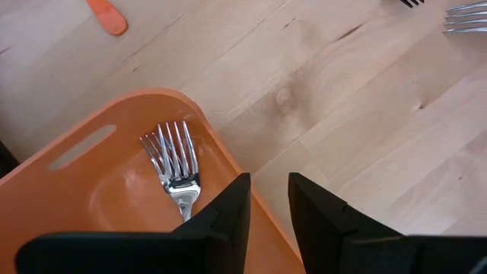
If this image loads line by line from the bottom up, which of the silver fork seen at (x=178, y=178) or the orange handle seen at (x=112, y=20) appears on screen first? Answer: the silver fork
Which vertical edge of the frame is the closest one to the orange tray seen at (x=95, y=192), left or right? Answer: left
